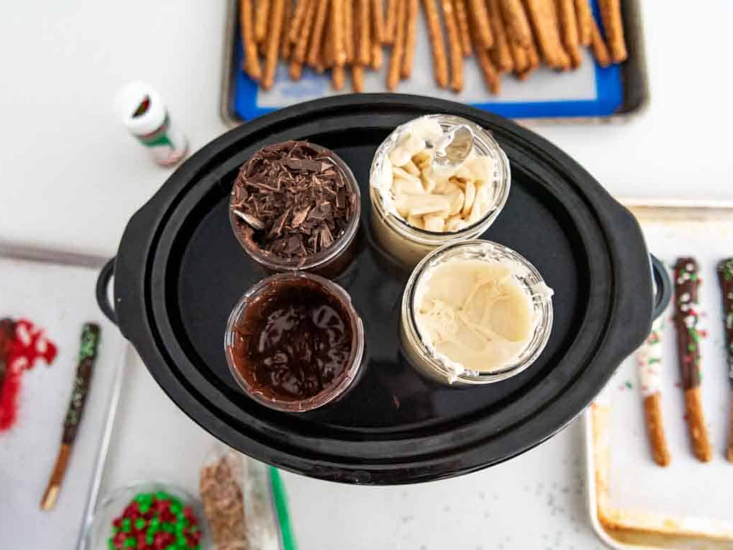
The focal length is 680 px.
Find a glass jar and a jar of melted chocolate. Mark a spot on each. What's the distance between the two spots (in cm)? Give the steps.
Glass jar: pixel (417, 238), depth ≈ 39.9 cm
Jar of melted chocolate: pixel (295, 341), depth ≈ 41.3 cm
Gap across the image ≈ 9.5 cm
Depth gap = 41.3 − 39.9 = 1.4 cm
Straight-line distance = √(gap across the image² + depth gap²) = √(9.5² + 1.4²) = 9.6 cm
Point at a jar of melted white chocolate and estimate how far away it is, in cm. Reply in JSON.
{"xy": [475, 313], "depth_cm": 40.6}
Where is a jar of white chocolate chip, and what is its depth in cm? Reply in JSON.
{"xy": [433, 188], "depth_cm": 40.8}
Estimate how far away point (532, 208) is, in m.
0.449
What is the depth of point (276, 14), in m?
0.680
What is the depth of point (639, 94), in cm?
63.3
